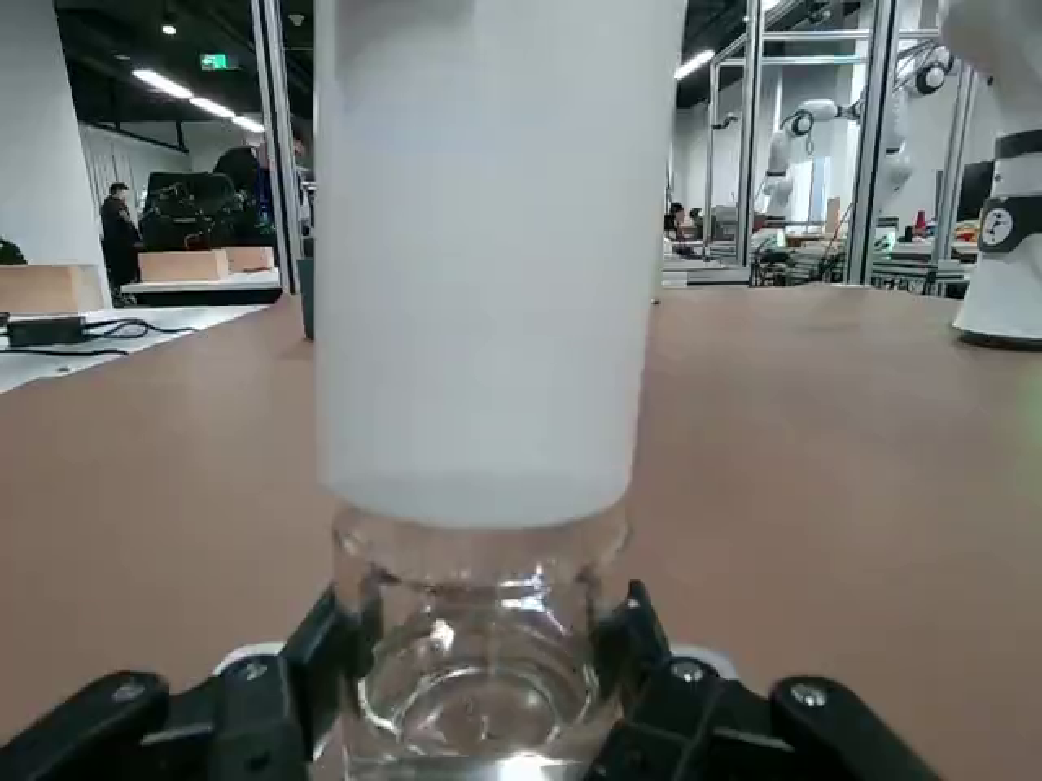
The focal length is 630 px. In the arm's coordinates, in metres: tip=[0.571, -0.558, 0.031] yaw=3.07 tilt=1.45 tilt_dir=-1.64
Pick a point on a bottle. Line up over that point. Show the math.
Bottle: pixel (490, 126)
Where the gripper would land: (497, 732)
Gap right in the picture: about 0.007 m
Gap up in the picture: about -0.034 m (as if seen from straight overhead; perspective puts the point's pixel above the landing spot)
Picture right, in the arm's axes = (cos(yaw), sin(yaw)) = (cos(3.07), sin(3.07)) = (-0.997, 0.072)
Picture up, in the arm's axes = (-sin(yaw), cos(yaw)) = (-0.072, -0.997)
Move = gap right * picture right + gap up * picture up = 0.007 * (-0.997, 0.072) + (-0.034) * (-0.072, -0.997) = (-0.005, 0.034) m
New position = tip + move = (0.571, -0.558) + (-0.005, 0.034) = (0.566, -0.524) m
Length of the move = sqrt((-0.005)^2 + 0.034^2) = 0.034 m
Lined up already (within 0.02 m)? 0.034 >= 0.02, so no
